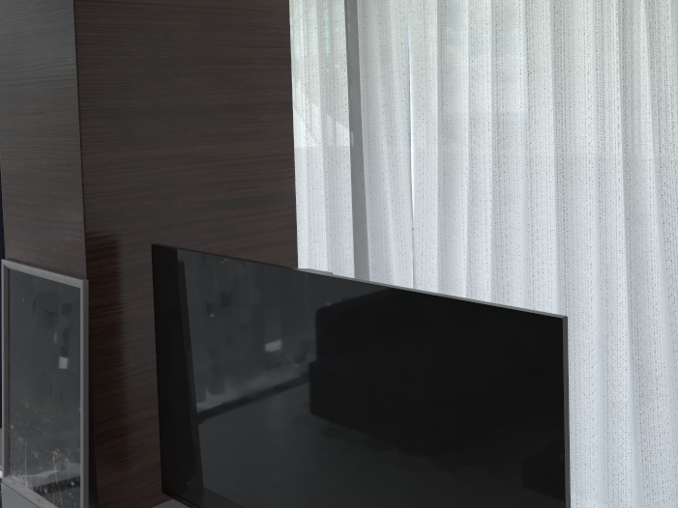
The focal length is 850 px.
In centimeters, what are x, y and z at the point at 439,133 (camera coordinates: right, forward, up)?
(38, 320, 45)

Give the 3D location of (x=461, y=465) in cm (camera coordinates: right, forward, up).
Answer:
(23, 171, -40)

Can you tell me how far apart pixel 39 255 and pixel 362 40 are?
1604 millimetres

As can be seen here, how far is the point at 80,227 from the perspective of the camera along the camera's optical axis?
7.53 feet

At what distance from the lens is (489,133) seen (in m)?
3.18

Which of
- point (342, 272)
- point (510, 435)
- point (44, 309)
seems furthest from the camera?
point (342, 272)

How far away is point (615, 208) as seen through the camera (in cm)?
287

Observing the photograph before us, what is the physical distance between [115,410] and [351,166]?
5.16 feet

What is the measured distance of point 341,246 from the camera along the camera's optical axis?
3738mm

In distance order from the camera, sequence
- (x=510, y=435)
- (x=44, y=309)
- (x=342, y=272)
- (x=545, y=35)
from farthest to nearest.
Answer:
(x=342, y=272), (x=545, y=35), (x=44, y=309), (x=510, y=435)

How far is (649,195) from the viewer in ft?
9.15

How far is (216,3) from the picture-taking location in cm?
251

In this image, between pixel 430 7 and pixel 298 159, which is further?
pixel 298 159

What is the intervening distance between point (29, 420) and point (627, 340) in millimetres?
1920

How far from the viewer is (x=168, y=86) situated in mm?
2424

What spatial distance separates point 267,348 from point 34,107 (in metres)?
1.01

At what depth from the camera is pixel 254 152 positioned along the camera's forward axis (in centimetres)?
269

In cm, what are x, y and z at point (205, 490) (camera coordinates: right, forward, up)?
(-35, 232, -61)

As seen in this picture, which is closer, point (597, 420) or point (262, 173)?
point (262, 173)

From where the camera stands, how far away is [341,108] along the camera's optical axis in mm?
3638

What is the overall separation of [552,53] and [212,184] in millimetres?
1229

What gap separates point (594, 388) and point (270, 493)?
54.9 inches

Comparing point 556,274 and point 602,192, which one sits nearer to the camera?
point 602,192
